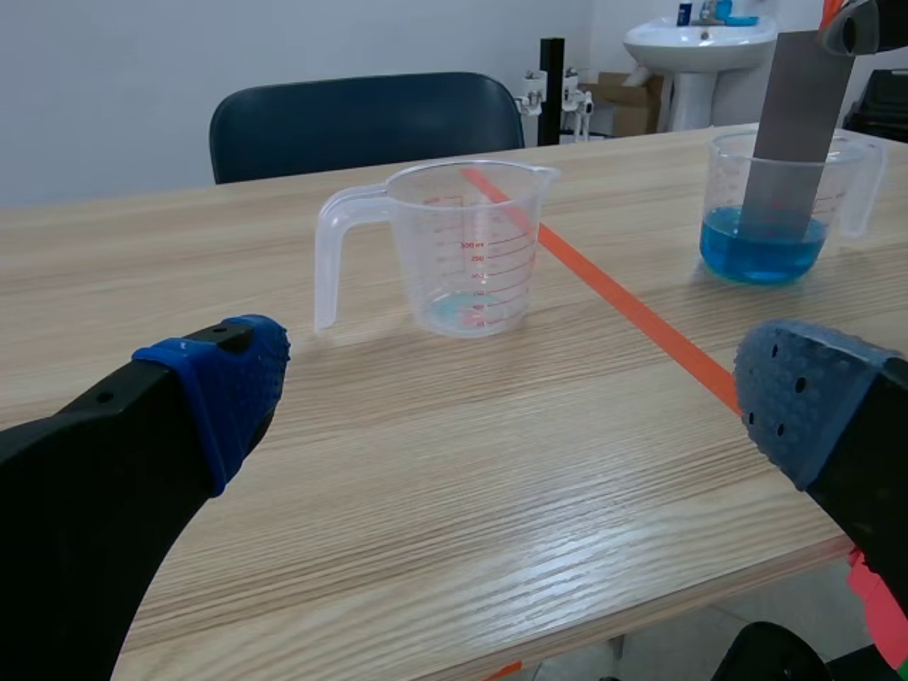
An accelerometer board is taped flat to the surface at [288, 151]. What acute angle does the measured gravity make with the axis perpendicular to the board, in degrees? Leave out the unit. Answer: 62
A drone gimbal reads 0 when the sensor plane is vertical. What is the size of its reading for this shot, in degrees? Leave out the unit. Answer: 32
